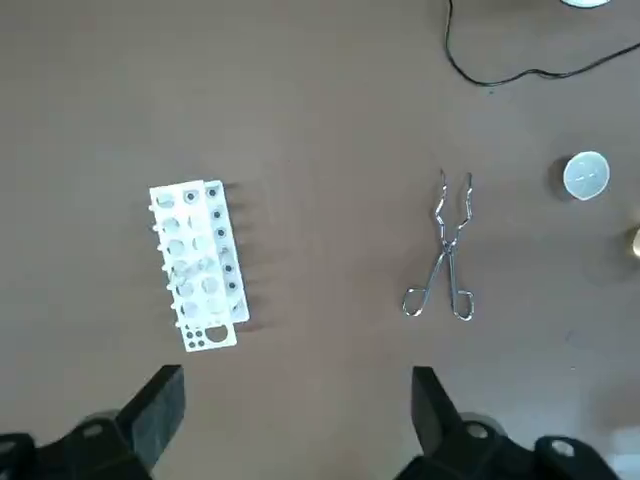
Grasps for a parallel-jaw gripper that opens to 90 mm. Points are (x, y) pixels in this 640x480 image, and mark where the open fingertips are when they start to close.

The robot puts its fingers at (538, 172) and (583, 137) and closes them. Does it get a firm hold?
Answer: No

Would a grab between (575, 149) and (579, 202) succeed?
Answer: Yes

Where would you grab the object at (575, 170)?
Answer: [[576, 205], [583, 145]]

